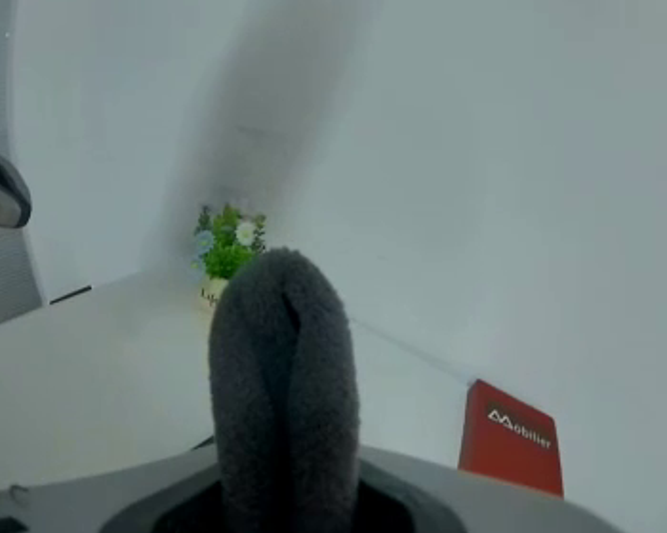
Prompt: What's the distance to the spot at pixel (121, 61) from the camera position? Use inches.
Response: 26.1

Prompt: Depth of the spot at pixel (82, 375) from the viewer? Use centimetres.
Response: 27.7

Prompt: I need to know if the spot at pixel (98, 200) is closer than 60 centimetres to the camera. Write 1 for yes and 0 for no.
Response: 0

